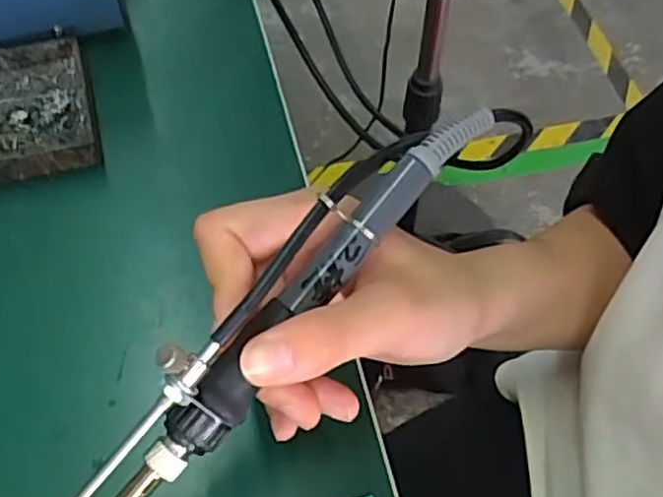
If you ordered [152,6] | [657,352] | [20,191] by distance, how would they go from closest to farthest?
1. [657,352]
2. [20,191]
3. [152,6]

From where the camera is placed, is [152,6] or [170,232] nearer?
[170,232]

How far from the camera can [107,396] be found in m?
0.276

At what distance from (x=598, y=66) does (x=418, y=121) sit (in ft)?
2.766

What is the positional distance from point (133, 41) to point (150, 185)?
0.314 feet

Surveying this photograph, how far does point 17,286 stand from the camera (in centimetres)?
30.2

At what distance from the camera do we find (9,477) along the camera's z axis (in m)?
0.258

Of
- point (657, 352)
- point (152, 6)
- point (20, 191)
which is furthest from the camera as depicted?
point (152, 6)

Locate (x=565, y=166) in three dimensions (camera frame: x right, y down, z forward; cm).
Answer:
(44.5, -15.4, 134.9)

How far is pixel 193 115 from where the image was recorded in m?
0.366

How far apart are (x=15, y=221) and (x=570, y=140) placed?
123.5 centimetres

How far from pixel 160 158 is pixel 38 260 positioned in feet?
0.261

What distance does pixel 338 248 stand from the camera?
0.736 ft

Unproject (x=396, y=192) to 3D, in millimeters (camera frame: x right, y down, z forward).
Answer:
(21, -18, 226)

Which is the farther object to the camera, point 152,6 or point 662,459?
point 152,6

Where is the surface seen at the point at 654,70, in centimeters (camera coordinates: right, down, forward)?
(68.6, -37.7, 151.9)

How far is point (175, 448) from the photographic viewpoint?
0.212 m

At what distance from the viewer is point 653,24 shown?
163.0 centimetres

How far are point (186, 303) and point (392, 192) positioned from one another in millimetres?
117

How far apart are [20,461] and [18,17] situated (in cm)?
22.4

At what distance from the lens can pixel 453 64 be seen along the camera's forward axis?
149.1cm

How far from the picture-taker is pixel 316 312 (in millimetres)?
216
